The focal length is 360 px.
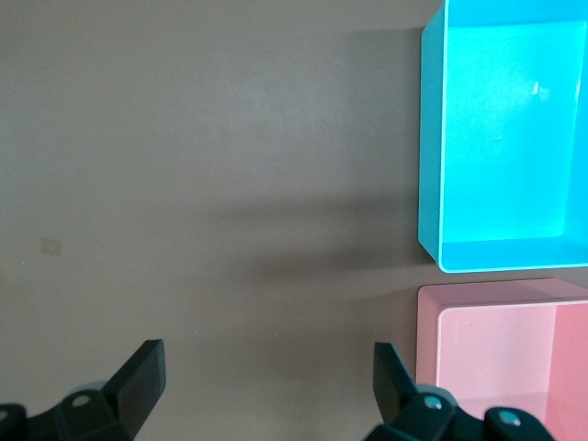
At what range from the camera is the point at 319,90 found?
49.0 cm

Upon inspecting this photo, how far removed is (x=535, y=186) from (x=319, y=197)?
1.047ft

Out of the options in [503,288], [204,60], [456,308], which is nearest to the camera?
[456,308]

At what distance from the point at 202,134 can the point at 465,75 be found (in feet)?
1.23

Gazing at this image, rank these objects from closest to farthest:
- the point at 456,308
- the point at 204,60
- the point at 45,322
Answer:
the point at 456,308
the point at 204,60
the point at 45,322

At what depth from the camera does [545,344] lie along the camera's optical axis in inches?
22.46

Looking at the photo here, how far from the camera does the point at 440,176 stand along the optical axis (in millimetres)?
424

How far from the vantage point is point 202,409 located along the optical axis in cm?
58.3

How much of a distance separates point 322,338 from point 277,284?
11.5 cm

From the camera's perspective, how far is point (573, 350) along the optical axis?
533 millimetres

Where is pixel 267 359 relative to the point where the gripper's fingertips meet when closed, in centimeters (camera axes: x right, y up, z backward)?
(-3.5, -16.1, -40.4)

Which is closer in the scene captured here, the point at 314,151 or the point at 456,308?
the point at 456,308

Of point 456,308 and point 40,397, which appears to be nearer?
point 456,308

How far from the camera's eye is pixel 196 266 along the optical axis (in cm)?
53.7

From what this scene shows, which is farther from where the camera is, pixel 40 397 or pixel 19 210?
pixel 40 397

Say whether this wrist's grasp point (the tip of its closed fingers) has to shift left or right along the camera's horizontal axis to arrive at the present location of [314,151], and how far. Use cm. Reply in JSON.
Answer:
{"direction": "right", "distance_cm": 3.7}

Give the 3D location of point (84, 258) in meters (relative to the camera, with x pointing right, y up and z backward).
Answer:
(-0.320, -0.055, -0.532)

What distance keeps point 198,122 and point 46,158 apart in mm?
226

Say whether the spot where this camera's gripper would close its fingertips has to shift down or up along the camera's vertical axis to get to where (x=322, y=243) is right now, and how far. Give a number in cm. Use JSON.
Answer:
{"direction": "up", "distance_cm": 2.8}

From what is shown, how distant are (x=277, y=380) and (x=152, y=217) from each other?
0.33 meters

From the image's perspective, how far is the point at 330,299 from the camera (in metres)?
0.55

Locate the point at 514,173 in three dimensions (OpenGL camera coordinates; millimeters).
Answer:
(318, 71, -515)

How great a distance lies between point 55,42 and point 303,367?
0.59 metres

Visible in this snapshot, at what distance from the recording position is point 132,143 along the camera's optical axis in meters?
0.50

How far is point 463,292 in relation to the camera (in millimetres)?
506

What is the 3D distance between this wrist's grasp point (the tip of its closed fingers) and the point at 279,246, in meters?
0.37

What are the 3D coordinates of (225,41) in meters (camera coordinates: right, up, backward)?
(-0.095, 0.243, -0.476)
